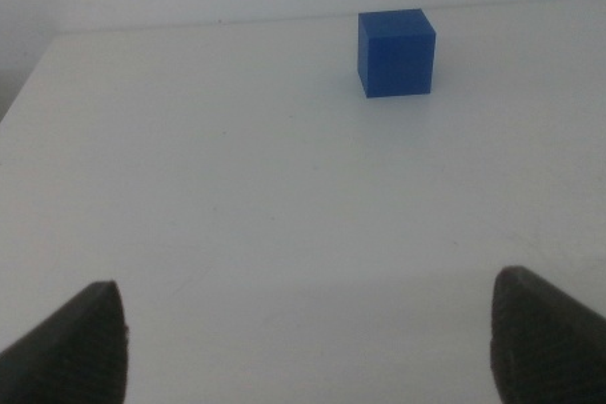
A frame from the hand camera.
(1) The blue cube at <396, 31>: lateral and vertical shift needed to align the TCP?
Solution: I'd say 7.2 cm to the right and 0.5 cm up.
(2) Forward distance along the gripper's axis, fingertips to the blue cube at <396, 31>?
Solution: Approximately 34.7 cm.
